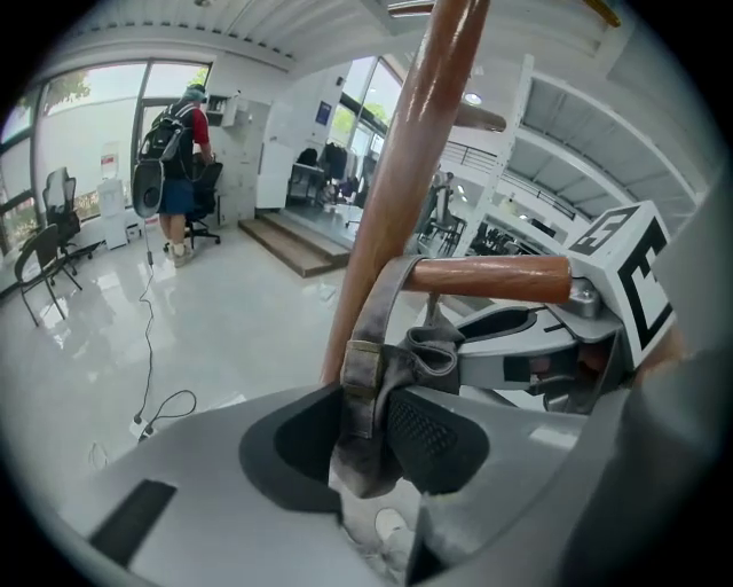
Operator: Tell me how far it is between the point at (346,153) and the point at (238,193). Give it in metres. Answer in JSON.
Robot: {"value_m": 2.47}
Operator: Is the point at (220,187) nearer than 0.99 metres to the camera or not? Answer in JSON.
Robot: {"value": false}
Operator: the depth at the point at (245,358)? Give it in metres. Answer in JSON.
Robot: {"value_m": 0.81}
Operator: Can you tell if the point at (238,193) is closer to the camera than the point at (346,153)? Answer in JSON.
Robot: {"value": true}
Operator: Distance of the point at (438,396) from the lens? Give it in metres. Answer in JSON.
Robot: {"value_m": 0.08}
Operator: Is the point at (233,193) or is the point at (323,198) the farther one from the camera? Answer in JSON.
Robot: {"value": "point at (323,198)"}
